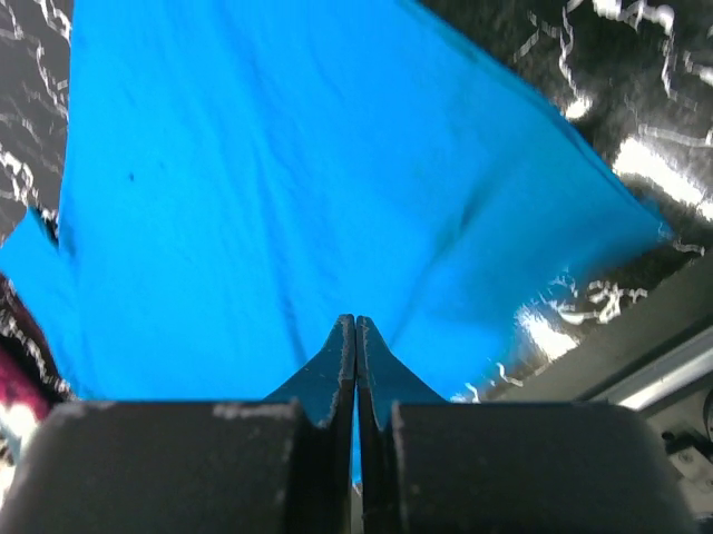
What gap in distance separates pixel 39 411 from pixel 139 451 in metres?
0.785

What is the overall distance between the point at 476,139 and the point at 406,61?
6.1 cm

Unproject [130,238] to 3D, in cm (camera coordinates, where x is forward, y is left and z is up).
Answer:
(42.3, 22.4, 3.2)

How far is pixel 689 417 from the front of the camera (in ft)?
0.792

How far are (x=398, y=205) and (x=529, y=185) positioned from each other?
0.081 m

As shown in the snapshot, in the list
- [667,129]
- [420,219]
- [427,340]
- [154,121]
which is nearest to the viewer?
[667,129]

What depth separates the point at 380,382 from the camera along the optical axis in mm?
89

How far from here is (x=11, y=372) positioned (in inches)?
25.24

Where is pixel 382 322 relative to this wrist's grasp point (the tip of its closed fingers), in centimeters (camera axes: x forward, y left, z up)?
(17.1, -1.8, -1.8)

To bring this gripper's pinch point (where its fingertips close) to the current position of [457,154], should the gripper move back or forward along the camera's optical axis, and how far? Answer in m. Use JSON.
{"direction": "forward", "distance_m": 0.107}

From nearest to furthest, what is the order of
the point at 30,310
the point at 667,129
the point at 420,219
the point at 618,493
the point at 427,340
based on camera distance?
the point at 618,493 < the point at 667,129 < the point at 420,219 < the point at 427,340 < the point at 30,310

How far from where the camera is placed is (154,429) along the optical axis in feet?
0.108

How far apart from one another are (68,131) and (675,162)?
0.487m

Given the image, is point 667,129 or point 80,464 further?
point 667,129

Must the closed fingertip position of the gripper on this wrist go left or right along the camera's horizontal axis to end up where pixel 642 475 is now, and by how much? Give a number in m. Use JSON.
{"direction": "right", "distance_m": 0.022}

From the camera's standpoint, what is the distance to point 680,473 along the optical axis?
0.252m

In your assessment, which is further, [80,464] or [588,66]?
[588,66]

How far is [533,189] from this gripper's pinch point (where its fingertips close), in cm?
15.1

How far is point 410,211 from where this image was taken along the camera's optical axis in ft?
0.923

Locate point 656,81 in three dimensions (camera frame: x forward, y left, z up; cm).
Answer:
(20.4, -14.0, 9.0)

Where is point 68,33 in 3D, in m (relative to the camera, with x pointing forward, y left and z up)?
(0.371, 0.251, 0.205)

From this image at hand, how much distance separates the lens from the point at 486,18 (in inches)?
8.90

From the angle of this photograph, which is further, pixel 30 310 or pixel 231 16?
pixel 30 310

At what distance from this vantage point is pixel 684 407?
242mm

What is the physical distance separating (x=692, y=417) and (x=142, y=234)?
0.445 metres

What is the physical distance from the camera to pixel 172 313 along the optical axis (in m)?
0.432

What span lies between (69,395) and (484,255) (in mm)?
631
